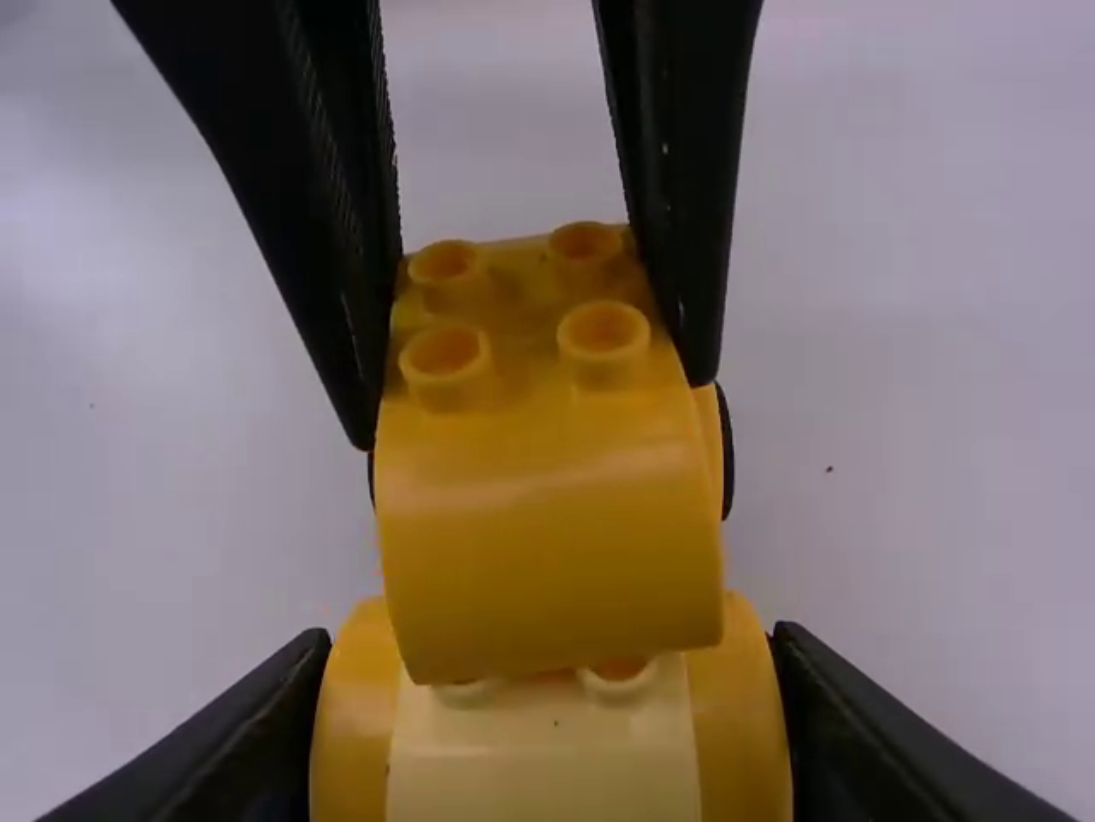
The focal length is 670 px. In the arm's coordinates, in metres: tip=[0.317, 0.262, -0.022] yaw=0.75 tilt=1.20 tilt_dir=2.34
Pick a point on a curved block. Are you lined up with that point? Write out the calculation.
Curved block: pixel (548, 548)
Where the gripper would land, going straight down: (554, 665)
Gap right in the picture ≈ 0.002 m
Gap up in the picture ≈ -0.004 m
Picture right, in the arm's axes = (cos(yaw), sin(yaw)) = (cos(0.75), sin(0.75)) = (0.732, 0.682)
Picture up, in the arm's axes = (-sin(yaw), cos(yaw)) = (-0.682, 0.732)
Move = gap right * picture right + gap up * picture up = 0.002 * (0.732, 0.682) + (-0.004) * (-0.682, 0.732) = (0.004, -0.002) m
New position = tip + move = (0.317, 0.262) + (0.004, -0.002) = (0.321, 0.260) m
Length of the move = sqrt(0.004^2 + (-0.002)^2) = 0.004 m
Lined up (within 0.02 m)? 0.004 < 0.02, so yes
